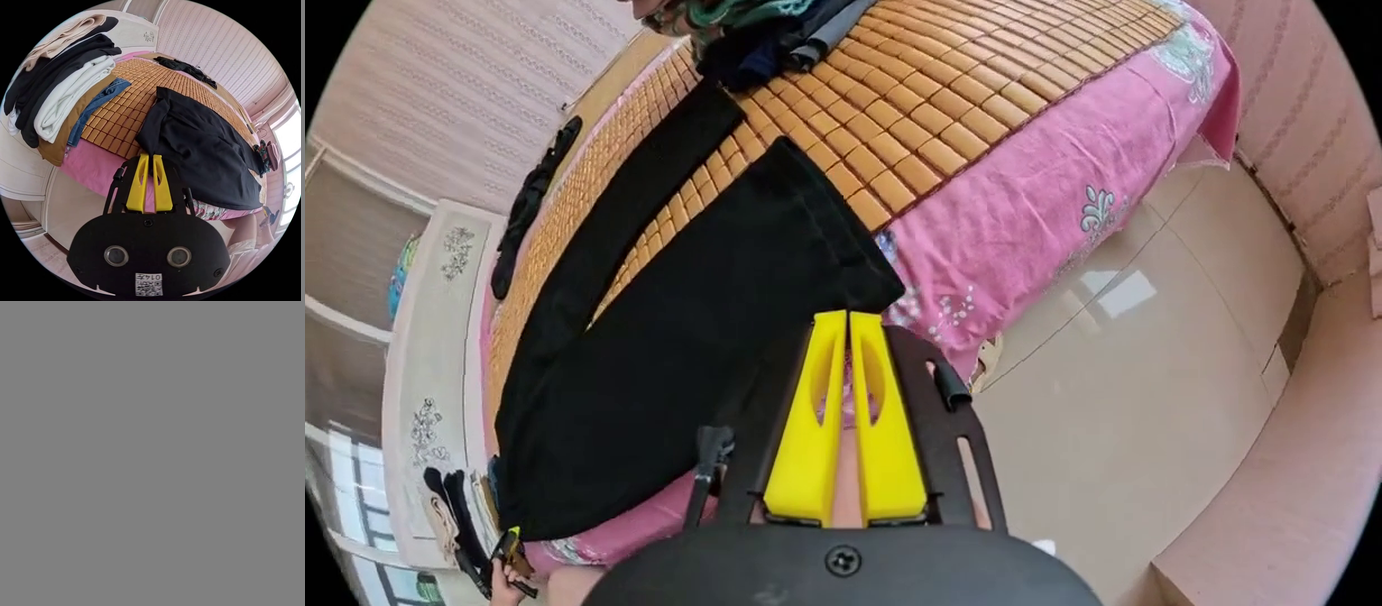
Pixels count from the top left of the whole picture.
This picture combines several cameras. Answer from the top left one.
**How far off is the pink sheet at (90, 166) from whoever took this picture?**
187mm

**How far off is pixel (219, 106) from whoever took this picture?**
566mm

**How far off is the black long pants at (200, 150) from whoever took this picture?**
261mm

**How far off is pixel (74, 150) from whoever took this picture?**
183mm

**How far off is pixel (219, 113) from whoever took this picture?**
503mm

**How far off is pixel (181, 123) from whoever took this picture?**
270mm

